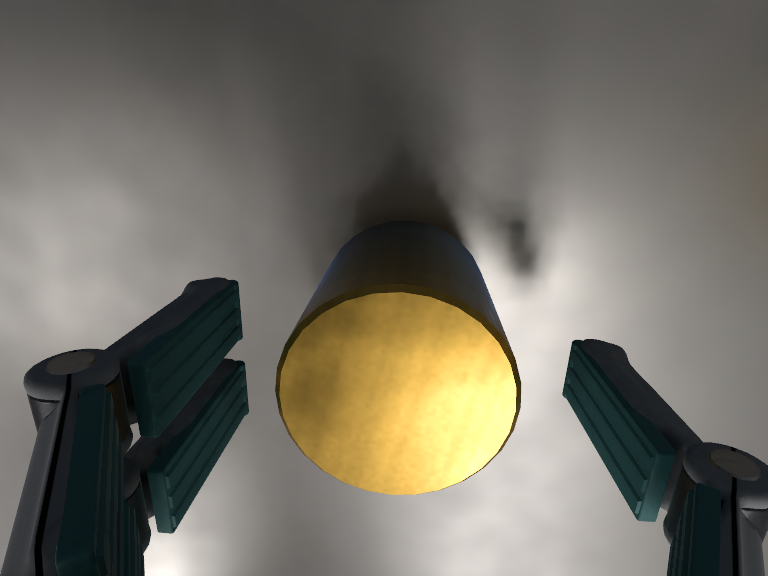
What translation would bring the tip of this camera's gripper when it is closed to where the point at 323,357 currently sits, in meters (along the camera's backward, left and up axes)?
(0.017, 0.020, 0.007)

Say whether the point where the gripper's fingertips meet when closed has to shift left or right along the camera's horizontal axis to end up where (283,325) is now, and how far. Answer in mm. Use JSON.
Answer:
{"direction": "left", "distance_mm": 46}

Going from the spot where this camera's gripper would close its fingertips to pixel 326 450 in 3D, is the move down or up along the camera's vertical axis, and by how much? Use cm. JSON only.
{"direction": "down", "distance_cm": 1.9}

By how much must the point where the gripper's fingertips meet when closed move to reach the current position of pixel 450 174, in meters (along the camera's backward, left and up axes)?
(-0.034, -0.018, 0.064)

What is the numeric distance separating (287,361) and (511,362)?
0.054m

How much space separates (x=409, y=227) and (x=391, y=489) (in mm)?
82

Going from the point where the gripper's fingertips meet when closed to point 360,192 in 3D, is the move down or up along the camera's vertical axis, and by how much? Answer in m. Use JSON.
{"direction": "up", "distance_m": 0.058}

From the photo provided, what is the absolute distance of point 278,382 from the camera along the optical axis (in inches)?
4.65

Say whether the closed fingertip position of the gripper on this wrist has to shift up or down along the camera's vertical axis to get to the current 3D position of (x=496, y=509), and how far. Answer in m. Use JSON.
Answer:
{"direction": "down", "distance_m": 0.078}

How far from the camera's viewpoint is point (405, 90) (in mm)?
156

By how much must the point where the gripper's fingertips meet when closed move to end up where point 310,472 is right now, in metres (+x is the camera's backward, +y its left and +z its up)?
(-0.085, 0.039, -0.061)

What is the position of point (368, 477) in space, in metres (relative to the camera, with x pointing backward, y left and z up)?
(-0.126, 0.004, -0.051)

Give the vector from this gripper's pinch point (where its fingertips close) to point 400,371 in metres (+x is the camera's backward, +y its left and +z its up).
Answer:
(0.017, 0.001, 0.004)

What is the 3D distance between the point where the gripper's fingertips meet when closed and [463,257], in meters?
0.044

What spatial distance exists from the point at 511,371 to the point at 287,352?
0.054m

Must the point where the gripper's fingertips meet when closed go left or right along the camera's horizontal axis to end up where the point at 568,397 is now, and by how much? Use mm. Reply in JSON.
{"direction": "right", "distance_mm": 47}

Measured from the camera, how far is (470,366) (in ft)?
0.368

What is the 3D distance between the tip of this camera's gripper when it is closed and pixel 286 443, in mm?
105

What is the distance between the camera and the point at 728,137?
0.155 meters

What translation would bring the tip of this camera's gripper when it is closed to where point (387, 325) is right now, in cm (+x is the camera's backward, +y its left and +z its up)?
(2.1, 0.4, 1.5)
